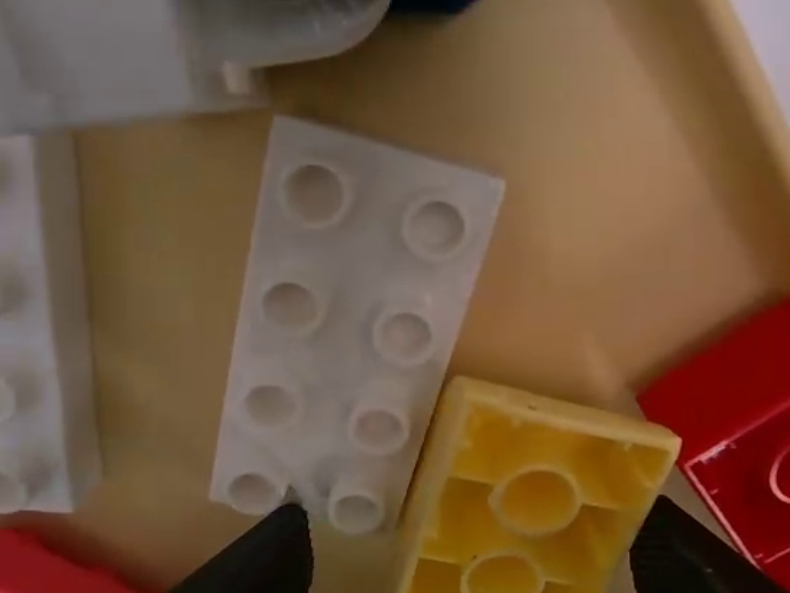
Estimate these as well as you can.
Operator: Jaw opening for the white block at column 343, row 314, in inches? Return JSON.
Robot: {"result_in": 1.2}
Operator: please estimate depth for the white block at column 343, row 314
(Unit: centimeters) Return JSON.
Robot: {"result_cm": 8.1}
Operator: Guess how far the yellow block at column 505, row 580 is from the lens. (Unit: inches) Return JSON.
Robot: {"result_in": 3.4}
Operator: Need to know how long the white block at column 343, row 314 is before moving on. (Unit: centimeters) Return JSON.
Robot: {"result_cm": 5.6}
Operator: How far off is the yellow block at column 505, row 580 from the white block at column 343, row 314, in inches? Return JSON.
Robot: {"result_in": 1.8}
